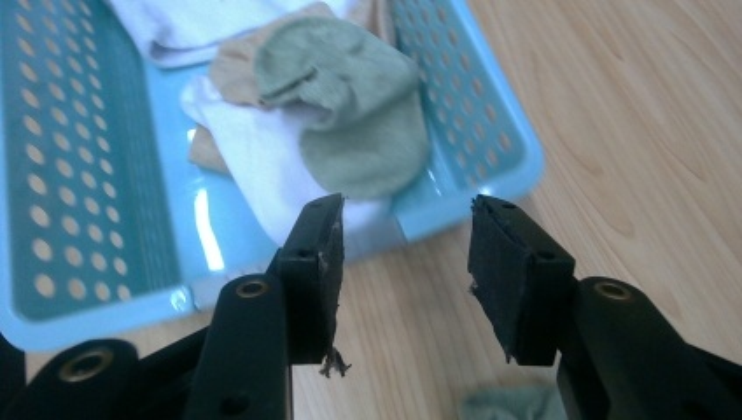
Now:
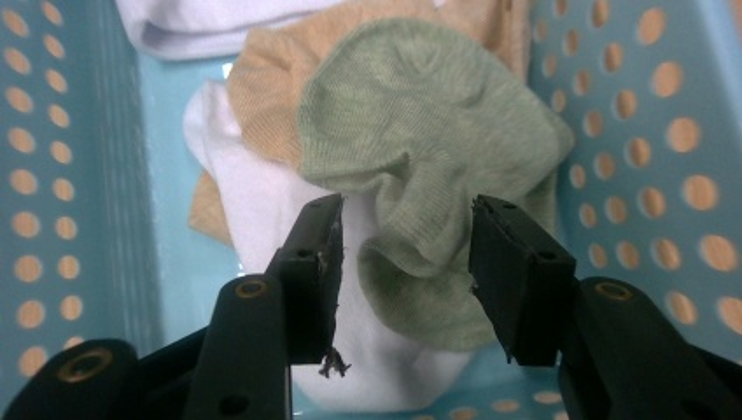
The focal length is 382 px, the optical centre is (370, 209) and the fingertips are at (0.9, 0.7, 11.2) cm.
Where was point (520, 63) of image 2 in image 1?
[385, 35]
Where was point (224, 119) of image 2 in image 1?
[208, 92]
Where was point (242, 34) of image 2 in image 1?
[214, 47]
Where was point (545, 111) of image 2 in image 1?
[399, 54]
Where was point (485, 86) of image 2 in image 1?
[362, 43]
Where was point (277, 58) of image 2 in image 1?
[239, 54]
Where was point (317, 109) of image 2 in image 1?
[265, 62]
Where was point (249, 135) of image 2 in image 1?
[225, 92]
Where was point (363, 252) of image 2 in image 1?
[303, 132]
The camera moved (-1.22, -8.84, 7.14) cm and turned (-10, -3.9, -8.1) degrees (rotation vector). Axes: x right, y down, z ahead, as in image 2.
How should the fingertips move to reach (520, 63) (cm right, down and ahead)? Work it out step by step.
Match in image 1: (385, 35)
Lens distortion: small
Corrected for the turn = (385, 35) rotated by (10, 3.9, 8.1) degrees = (446, -49)
Parallax in y = -49 - 63 = -112 px
Pixels from centre = -49 - 209 = -258 px
Depth = (focal length * move down - pixels from centre * move ahead) / parallax = (382 * (-8.84) - (-258) * 7.14) / (-112) = (-3376.88 - (-1842.12)) / (-112) = -1534.76 / (-112) = 13.7 cm
Right of the camera = (x - centre x) * depth / focal length = (520 - 370) * 13.7 / 382 = 5.4 cm
Down from the camera = (y - centre y) * depth / focal length = (63 - 209) * 13.7 / 382 = -5.2 cm
From the fingertips = (right, down, depth) - fingertips = (5.4, -5.2, 13.7) - (0.9, 0.7, 11.2) = (4.5, -5.9, 2.5) cm
If I closed now, would that point be between the fingertips? no
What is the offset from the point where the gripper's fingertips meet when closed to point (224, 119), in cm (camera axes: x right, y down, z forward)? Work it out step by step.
Match in image 1: (208, 92)
Lens distortion: small
Corrected for the turn = (208, 92) rotated by (10, 3.9, 8.1) degrees = (250, -3)
Parallax in y = -3 - 119 = -122 px
Pixels from centre = -3 - 209 = -212 px
Depth = (focal length * move down - pixels from centre * move ahead) / parallax = (382 * (-8.84) - (-212) * 7.14) / (-122) = (-3376.88 - (-1513.68)) / (-122) = -1863.2 / (-122) = 15.3 cm
Right of the camera = (x - centre x) * depth / focal length = (224 - 370) * 15.3 / 382 = -5.8 cm
Down from the camera = (y - centre y) * depth / focal length = (119 - 209) * 15.3 / 382 = -3.6 cm
From the fingertips = (right, down, depth) - fingertips = (-5.8, -3.6, 15.3) - (0.9, 0.7, 11.2) = (-6.7, -4.3, 4.1) cm
If I closed now, would that point be between the fingertips? no
